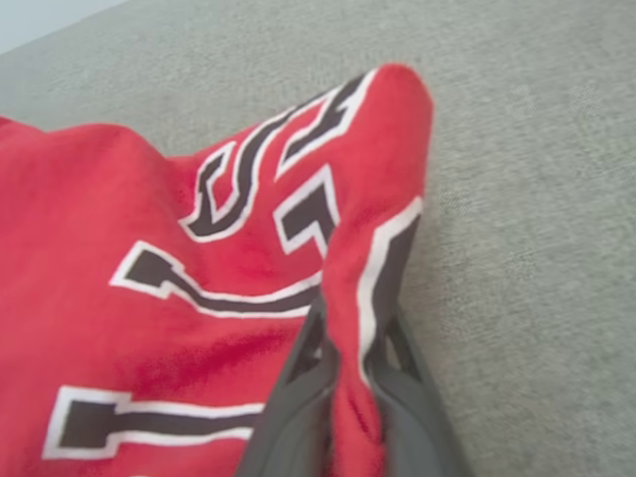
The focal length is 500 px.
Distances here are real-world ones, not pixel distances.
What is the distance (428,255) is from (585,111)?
7.0cm

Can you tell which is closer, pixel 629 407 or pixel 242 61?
pixel 629 407

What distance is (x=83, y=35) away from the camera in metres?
0.348

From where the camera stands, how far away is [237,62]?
0.781 ft

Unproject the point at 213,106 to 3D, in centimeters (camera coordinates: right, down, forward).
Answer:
(-4.2, -5.4, 21.8)

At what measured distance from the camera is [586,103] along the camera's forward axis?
15.3 centimetres

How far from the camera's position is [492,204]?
5.57 inches

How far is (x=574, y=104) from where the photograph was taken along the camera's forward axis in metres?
0.155

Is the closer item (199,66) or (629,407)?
(629,407)

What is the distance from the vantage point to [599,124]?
147 millimetres

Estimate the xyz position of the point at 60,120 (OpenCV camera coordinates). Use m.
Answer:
(-0.120, -0.054, 0.255)

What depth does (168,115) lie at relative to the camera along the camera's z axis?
0.225m

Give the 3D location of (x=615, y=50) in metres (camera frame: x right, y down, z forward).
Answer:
(0.100, -0.064, 0.165)

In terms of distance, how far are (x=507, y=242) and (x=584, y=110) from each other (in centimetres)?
5.5

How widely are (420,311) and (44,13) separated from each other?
0.628 m

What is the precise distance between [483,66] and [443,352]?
0.365 feet

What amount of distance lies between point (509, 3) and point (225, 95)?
12.0 cm

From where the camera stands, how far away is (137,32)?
313 millimetres

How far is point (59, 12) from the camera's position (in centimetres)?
60.0
